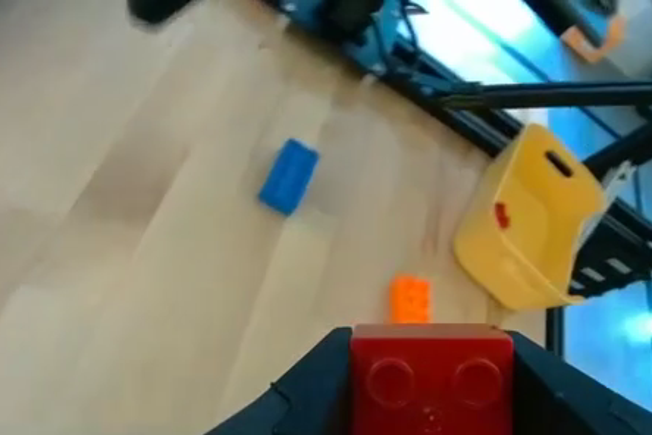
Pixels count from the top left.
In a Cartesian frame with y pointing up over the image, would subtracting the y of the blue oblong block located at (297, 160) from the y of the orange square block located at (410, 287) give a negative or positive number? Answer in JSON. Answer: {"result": "negative"}
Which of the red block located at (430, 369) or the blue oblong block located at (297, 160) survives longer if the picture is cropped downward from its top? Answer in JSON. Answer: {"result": "the red block"}
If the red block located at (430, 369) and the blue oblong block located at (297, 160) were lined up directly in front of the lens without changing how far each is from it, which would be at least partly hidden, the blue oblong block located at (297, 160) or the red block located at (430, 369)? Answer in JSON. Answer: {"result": "the blue oblong block"}
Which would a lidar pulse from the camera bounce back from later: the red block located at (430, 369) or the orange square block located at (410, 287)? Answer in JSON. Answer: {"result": "the orange square block"}
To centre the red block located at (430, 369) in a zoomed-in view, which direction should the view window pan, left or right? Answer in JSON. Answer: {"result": "right"}
